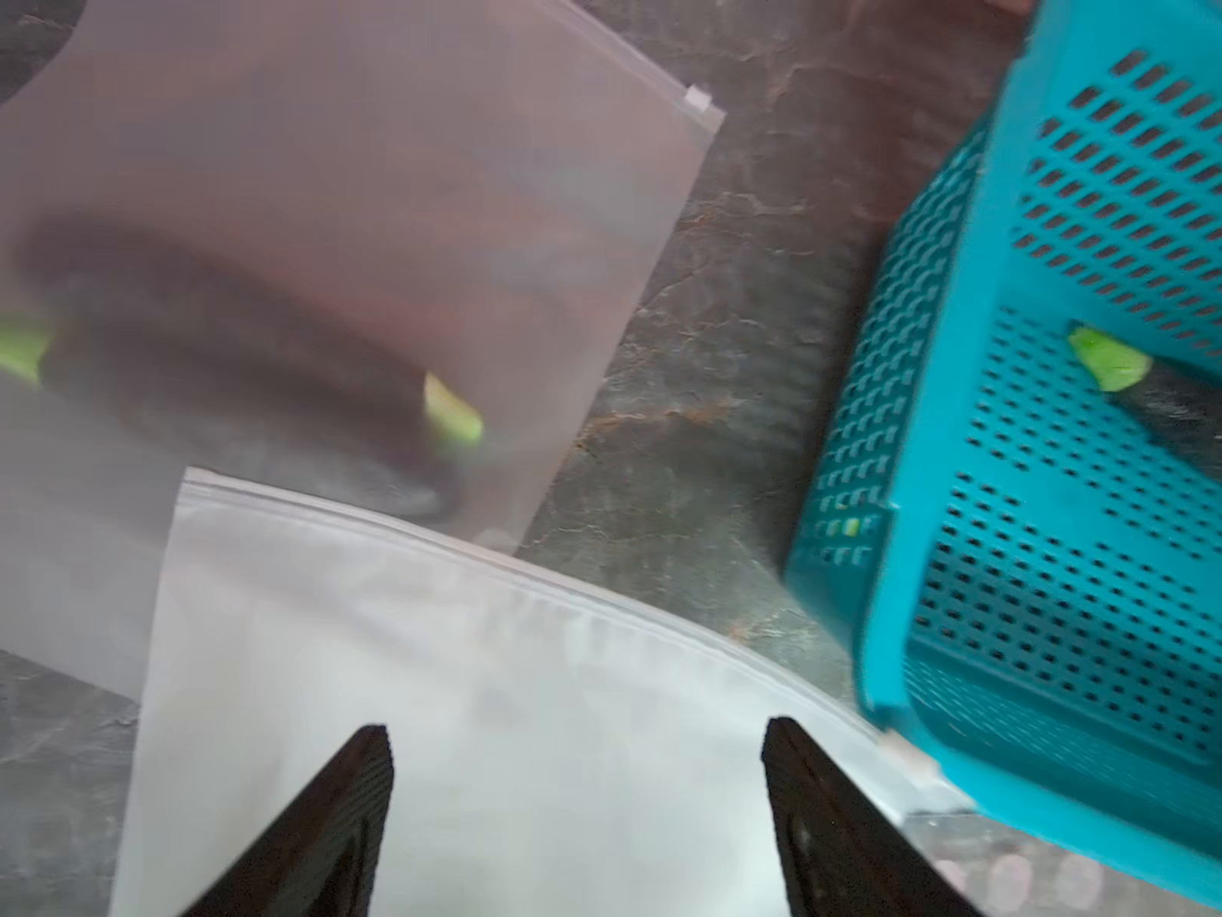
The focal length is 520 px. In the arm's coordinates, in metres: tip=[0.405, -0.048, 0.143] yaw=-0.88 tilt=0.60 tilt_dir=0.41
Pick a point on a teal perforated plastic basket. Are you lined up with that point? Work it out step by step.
Teal perforated plastic basket: pixel (1068, 603)
Where the gripper would land if lowered vertically: (522, 611)
Gap right in the image ≈ 0.285 m
Gap up in the image ≈ -0.007 m
Image right, in the arm's axes = (cos(yaw), sin(yaw)) = (cos(-0.88), sin(-0.88)) = (0.637, -0.771)
Image up, in the arm's axes = (-sin(yaw), cos(yaw)) = (0.771, 0.637)
Move = gap right × image right + gap up × image up = 0.285 × (0.637, -0.771) + (-0.007) × (0.771, 0.637) = (0.176, -0.224) m
New position = tip + move = (0.405, -0.048) + (0.176, -0.224) = (0.581, -0.272) m
Distance to move = √(0.176² + (-0.224)²) = 0.285 m
Lined up (within 0.02 m)? 0.285 ≥ 0.02, so no
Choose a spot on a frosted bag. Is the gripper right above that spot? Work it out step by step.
Frosted bag: pixel (289, 246)
Where the gripper would land if lowered vertically: (522, 611)
Gap right in the image ≈ -0.098 m
Gap up in the image ≈ 0.143 m
Image right, in the arm's axes = (cos(yaw), sin(yaw)) = (cos(-0.88), sin(-0.88)) = (0.637, -0.771)
Image up, in the arm's axes = (-sin(yaw), cos(yaw)) = (0.771, 0.637)
Move = gap right × image right + gap up × image up = -0.098 × (0.637, -0.771) + 0.143 × (0.771, 0.637) = (0.048, 0.167) m
New position = tip + move = (0.405, -0.048) + (0.048, 0.167) = (0.453, 0.119) m
Distance to move = √(0.048² + 0.167²) = 0.174 m
Lined up (within 0.02 m)? 0.174 ≥ 0.02, so no
